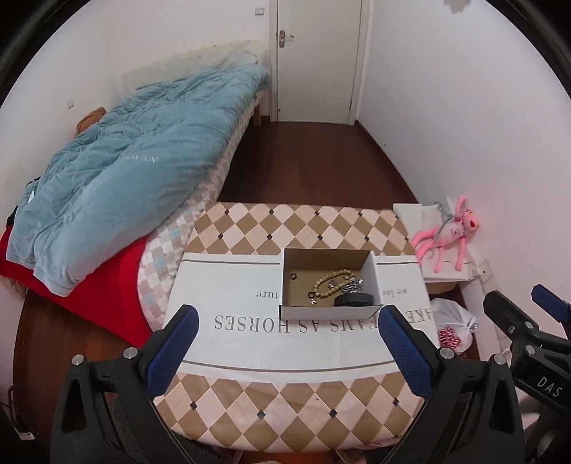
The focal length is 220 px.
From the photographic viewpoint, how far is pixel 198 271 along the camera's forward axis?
45.5 cm

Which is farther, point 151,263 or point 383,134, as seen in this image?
point 383,134

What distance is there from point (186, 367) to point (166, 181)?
0.419 meters

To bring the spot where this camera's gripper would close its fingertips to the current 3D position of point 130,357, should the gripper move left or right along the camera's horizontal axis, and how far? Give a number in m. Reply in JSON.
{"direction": "left", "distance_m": 0.061}

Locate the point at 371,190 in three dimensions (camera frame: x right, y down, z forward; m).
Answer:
(0.572, -0.354, 1.385)

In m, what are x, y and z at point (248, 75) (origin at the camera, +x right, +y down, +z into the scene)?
(-0.272, -1.175, 1.197)

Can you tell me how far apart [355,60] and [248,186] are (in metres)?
1.723

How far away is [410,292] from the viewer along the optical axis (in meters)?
0.429

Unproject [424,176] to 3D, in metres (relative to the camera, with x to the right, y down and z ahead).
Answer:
(0.829, -0.399, 1.097)

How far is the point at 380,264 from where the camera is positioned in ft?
1.563

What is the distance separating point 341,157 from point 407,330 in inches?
69.22

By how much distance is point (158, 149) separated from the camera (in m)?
0.485

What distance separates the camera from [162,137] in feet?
1.693

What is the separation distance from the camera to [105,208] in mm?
350

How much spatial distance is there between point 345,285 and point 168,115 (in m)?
1.142

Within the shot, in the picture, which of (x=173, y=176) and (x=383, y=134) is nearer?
(x=173, y=176)

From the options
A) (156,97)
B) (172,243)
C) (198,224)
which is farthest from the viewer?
(156,97)

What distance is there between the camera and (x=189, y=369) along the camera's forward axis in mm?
322

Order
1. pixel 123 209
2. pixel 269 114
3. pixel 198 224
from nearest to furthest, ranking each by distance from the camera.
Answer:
pixel 123 209 → pixel 198 224 → pixel 269 114

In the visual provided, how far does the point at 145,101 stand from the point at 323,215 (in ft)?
5.831

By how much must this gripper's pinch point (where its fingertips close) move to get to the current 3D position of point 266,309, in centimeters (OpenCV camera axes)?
(-3.9, 9.5, 27.7)

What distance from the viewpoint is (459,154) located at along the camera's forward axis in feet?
2.452

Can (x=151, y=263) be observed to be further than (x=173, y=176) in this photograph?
No

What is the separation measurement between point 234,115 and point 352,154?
117.9cm

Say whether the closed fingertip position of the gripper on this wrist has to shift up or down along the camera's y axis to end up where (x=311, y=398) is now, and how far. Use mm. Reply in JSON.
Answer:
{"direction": "down", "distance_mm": 229}

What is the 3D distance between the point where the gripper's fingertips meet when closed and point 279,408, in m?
0.290

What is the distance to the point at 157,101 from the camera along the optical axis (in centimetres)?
123.1
